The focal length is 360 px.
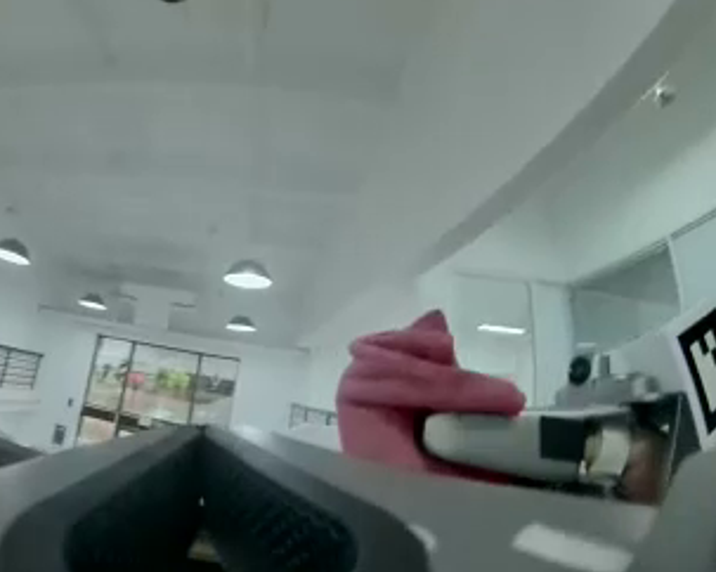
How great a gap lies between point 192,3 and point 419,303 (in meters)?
2.822

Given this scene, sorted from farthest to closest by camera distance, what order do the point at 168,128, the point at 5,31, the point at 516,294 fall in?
the point at 516,294 → the point at 168,128 → the point at 5,31

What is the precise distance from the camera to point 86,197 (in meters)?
3.405

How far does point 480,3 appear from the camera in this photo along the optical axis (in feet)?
5.953

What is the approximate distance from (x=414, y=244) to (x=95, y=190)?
11.775 ft

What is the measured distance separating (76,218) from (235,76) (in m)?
3.281

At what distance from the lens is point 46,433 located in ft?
15.428

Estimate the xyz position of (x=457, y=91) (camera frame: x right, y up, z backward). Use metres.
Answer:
(0.672, 1.150, -2.142)

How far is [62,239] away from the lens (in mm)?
4187

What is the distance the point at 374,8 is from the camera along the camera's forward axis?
211.9 cm

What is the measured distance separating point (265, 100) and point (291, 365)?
199.28 inches

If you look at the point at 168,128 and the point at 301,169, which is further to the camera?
the point at 301,169

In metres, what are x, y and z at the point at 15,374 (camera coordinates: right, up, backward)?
(-5.882, -1.820, -4.308)

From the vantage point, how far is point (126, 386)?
5.728 metres

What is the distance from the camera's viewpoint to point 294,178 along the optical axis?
3633 mm

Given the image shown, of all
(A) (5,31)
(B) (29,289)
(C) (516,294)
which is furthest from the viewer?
(B) (29,289)

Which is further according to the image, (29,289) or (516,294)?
(29,289)

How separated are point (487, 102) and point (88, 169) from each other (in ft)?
12.385

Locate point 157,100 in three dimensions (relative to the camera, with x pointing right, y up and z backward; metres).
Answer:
(-1.587, 1.620, -2.456)

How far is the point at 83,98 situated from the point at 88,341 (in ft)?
17.418

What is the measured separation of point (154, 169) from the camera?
320.7 cm

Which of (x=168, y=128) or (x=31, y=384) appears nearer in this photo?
(x=168, y=128)

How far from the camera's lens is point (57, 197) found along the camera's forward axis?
3.280 metres
